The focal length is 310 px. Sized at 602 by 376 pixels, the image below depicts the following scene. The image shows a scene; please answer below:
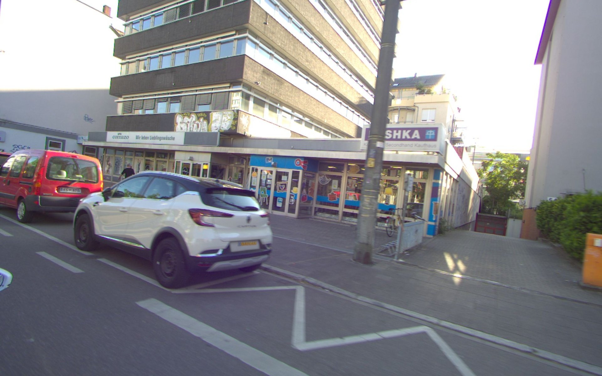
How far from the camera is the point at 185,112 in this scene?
2010 cm

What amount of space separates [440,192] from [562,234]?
4105 mm

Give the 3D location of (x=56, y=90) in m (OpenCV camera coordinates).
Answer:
(-21.57, -8.98, 27.17)

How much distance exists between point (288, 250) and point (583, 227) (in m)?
8.12

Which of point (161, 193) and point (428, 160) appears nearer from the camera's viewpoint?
point (161, 193)

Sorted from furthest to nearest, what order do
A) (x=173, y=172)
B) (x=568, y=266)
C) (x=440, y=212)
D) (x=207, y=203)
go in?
(x=173, y=172), (x=440, y=212), (x=568, y=266), (x=207, y=203)

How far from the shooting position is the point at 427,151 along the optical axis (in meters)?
11.3

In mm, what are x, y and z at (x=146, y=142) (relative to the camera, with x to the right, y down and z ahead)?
(-10519, -3530, 20912)

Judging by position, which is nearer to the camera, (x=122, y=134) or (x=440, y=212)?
(x=440, y=212)

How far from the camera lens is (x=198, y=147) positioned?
712 inches

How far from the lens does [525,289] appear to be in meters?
6.43

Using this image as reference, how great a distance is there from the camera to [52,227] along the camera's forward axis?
7.96 m

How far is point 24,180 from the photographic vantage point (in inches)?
301

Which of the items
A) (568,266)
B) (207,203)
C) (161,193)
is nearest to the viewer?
(207,203)

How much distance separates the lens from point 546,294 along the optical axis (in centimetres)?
614

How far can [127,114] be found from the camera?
25925 millimetres

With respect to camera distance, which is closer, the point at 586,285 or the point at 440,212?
the point at 586,285

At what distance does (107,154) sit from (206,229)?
27226 millimetres

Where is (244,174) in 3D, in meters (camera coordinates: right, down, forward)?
(-3.30, -1.18, 17.71)

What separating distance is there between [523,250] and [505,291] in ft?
22.5

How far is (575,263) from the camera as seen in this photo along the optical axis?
375 inches

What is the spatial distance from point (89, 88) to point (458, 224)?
112 feet

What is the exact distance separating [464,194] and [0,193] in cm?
2319
